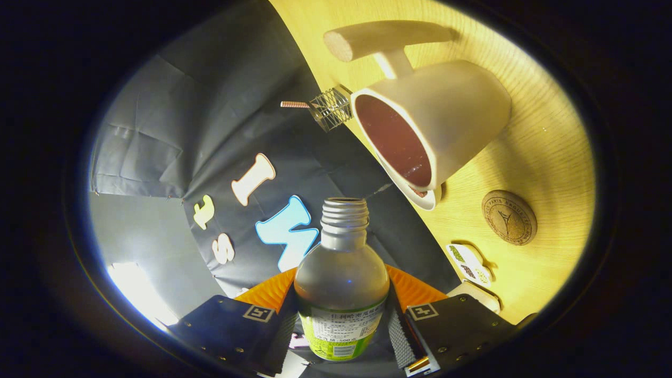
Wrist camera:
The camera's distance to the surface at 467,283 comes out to 33.8 centimetres.
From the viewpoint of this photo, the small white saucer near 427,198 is 34.0 centimetres away.
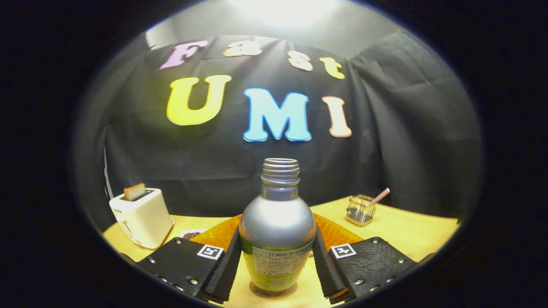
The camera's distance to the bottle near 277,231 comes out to 8.6 centimetres.
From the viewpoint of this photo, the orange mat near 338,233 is 9.4 centimetres away.
